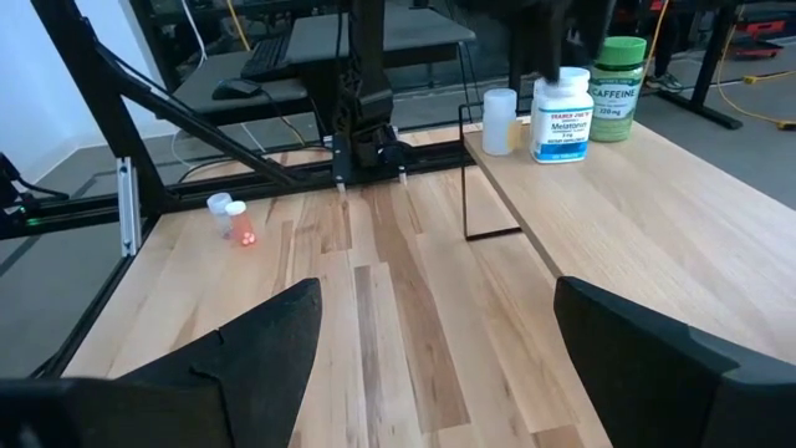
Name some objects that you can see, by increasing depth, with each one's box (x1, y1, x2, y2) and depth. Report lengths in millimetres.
- white pill bottle: [530, 67, 593, 163], 369 mm
- green pill bottle: [588, 36, 647, 142], 382 mm
- translucent plastic vial: [483, 88, 517, 156], 395 mm
- translucent plastic vial: [206, 193, 233, 239], 564 mm
- translucent plastic vial: [225, 202, 256, 246], 568 mm
- black computer mouse: [211, 78, 261, 100], 940 mm
- black keyboard: [240, 34, 296, 82], 1090 mm

